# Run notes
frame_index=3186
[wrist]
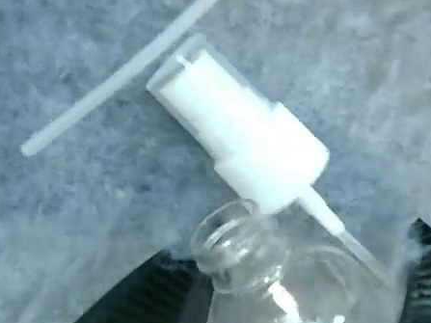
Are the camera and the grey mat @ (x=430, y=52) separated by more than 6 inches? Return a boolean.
False
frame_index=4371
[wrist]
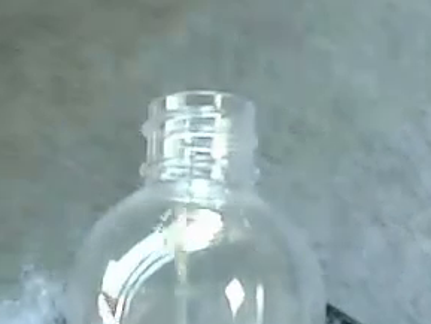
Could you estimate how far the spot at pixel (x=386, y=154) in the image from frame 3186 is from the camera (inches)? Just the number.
4.4
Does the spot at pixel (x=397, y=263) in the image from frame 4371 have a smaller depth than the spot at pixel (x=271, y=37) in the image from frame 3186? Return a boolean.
False
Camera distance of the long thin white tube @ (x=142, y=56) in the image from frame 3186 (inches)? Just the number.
4.1
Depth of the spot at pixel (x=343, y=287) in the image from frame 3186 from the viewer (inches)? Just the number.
4.6
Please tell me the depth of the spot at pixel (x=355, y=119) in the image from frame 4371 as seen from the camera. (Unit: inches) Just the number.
11.8
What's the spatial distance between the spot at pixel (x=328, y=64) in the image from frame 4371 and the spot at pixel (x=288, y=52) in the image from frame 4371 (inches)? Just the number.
0.7
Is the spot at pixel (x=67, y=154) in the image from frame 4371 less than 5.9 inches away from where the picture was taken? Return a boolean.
False
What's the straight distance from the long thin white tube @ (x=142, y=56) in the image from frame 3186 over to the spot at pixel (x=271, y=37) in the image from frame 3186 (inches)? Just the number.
1.2
